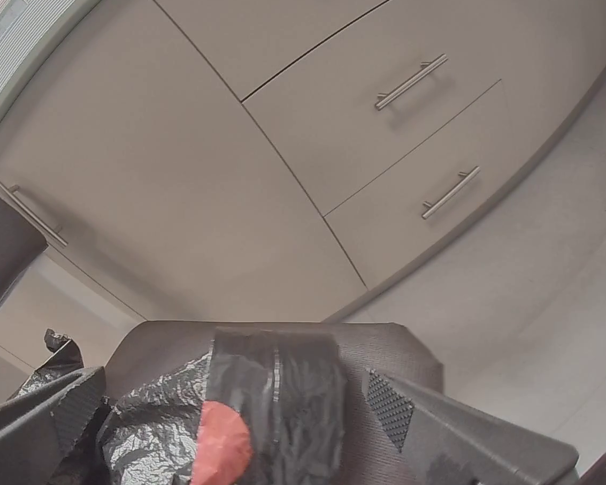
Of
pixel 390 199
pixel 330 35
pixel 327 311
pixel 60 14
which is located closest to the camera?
pixel 60 14

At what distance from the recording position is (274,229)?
1.449 feet

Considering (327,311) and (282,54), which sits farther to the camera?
(327,311)

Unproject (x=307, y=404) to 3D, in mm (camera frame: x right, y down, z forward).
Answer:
(4, 64, 102)

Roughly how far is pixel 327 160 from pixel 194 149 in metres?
0.194

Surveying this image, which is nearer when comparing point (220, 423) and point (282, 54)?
point (220, 423)

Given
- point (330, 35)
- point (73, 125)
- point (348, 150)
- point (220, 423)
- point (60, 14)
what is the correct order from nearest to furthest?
point (220, 423)
point (60, 14)
point (73, 125)
point (330, 35)
point (348, 150)

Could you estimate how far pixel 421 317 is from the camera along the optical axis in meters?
0.607

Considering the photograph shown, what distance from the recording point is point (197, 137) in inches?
13.04

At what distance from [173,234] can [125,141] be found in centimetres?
15.6

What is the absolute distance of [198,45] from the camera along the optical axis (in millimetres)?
274

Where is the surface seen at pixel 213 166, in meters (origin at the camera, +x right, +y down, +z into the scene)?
(-0.120, -0.106, 0.358)

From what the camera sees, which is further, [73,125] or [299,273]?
[299,273]

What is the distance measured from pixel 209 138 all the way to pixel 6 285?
324 millimetres

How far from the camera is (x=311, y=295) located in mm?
544

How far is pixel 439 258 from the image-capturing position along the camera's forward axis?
0.680m

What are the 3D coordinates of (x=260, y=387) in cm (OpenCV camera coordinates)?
(-1.4, 5.6, 9.9)

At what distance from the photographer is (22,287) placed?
1.117 ft

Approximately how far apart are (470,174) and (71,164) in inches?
26.86

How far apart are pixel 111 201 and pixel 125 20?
0.811 feet

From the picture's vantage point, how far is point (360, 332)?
17.0 cm

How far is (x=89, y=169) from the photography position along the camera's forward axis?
11.58 inches

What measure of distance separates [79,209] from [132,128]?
15.0 centimetres
